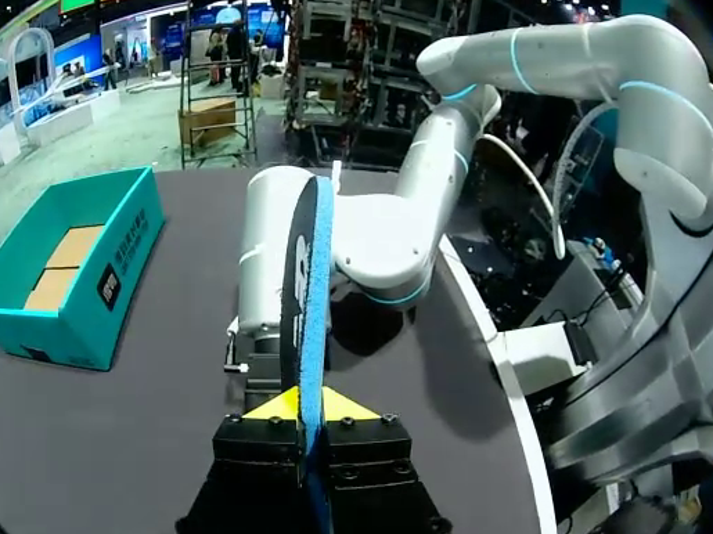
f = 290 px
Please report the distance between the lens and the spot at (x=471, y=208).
Looks like 2.47 m.
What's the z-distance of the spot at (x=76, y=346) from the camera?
0.24 m, roughly.
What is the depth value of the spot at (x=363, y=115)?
2.07 m or so.
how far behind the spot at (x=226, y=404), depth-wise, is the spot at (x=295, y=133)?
About 2.36 m.
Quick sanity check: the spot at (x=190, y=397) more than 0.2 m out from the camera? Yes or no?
yes
